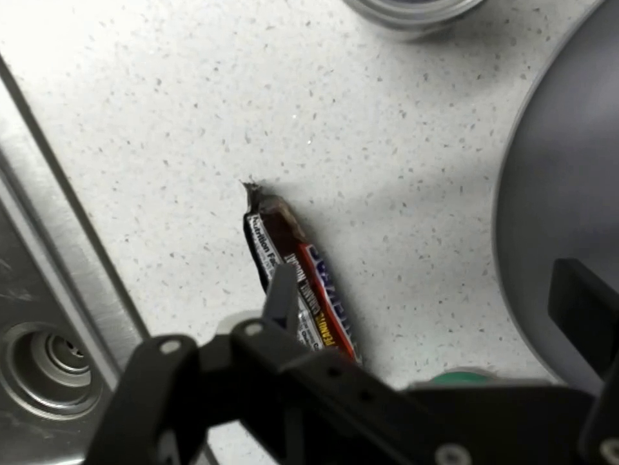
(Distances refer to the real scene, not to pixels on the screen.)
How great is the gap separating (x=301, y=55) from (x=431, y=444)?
199mm

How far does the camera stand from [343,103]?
233 mm

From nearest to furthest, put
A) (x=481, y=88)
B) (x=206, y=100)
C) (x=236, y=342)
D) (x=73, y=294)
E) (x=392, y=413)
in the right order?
(x=392, y=413)
(x=236, y=342)
(x=481, y=88)
(x=206, y=100)
(x=73, y=294)

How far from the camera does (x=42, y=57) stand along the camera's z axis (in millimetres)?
249

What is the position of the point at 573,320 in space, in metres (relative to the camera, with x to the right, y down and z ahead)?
(0.080, 0.027, 0.139)

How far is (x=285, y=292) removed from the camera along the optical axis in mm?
137

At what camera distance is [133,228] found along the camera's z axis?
0.28m

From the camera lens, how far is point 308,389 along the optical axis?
0.290 ft

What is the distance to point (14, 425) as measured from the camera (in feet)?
1.74

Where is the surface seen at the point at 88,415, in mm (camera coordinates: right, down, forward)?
(-232, 192, 512)

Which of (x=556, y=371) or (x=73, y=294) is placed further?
(x=73, y=294)

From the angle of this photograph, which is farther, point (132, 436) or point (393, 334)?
point (393, 334)

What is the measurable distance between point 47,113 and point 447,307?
242 mm

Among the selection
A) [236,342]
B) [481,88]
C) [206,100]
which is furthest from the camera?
[206,100]

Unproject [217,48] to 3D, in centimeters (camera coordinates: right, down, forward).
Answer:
(-4.5, -9.1, 23.4)

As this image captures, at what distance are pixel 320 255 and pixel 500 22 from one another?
146 mm

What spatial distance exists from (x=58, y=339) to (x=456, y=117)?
0.50m

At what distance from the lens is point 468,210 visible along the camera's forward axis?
241mm

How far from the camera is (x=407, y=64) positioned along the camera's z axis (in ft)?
0.73

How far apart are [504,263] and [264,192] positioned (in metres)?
0.13

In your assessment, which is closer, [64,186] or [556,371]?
[556,371]

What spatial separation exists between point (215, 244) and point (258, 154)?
0.06 meters

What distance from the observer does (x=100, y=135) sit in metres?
0.26
